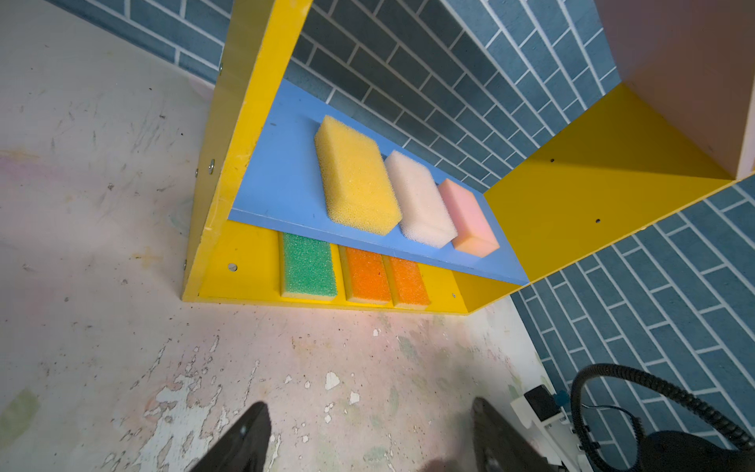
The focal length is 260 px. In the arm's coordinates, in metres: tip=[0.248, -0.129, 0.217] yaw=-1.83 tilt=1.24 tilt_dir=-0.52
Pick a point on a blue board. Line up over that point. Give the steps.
Blue board: at (279, 202)
Where the gripper would land: (214, 460)
Error right in the picture ≈ -0.035 m, ignoring height (the point only appears right of the landing spot because of the viewpoint)
Error up in the picture ≈ 0.145 m
Picture right, in the arm's axes = (cos(yaw), sin(yaw)) = (cos(-1.83), sin(-1.83)) = (-0.256, -0.967)
Picture up, in the arm's axes = (-sin(yaw), cos(yaw)) = (0.967, -0.256)
Move = error right · picture right + error up · picture up = -0.035 · (-0.256, -0.967) + 0.145 · (0.967, -0.256) = (0.149, -0.003) m
Target = tip + move = (0.248, -0.129) + (0.149, -0.003) = (0.397, -0.132) m
Length of the move = √(0.149² + (-0.003)²) = 0.149 m
Lined up already (within 0.02 m)? 0.149 ≥ 0.02, so no
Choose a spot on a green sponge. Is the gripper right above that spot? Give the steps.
Green sponge: at (308, 277)
Where the gripper would land: (214, 460)
Error right in the picture ≈ 0.043 m
Error up in the picture ≈ 0.172 m
Picture right, in the arm's axes = (cos(yaw), sin(yaw)) = (cos(-1.83), sin(-1.83)) = (-0.256, -0.967)
Picture up, in the arm's axes = (-sin(yaw), cos(yaw)) = (0.967, -0.256)
Move = error right · picture right + error up · picture up = 0.043 · (-0.256, -0.967) + 0.172 · (0.967, -0.256) = (0.155, -0.086) m
Target = tip + move = (0.248, -0.129) + (0.155, -0.086) = (0.403, -0.215) m
Length of the move = √(0.155² + (-0.086)²) = 0.177 m
Lined up (within 0.02 m)? 0.177 ≥ 0.02, so no
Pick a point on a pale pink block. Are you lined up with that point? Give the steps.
Pale pink block: at (476, 241)
Where the gripper would land: (214, 460)
Error right in the picture ≈ 0.213 m
Error up in the picture ≈ 0.217 m
Picture right, in the arm's axes = (cos(yaw), sin(yaw)) = (cos(-1.83), sin(-1.83)) = (-0.256, -0.967)
Picture up, in the arm's axes = (-sin(yaw), cos(yaw)) = (0.967, -0.256)
Move = error right · picture right + error up · picture up = 0.213 · (-0.256, -0.967) + 0.217 · (0.967, -0.256) = (0.155, -0.262) m
Target = tip + move = (0.248, -0.129) + (0.155, -0.262) = (0.403, -0.391) m
Length of the move = √(0.155² + (-0.262)²) = 0.304 m
Lined up (within 0.02 m)? 0.304 ≥ 0.02, so no
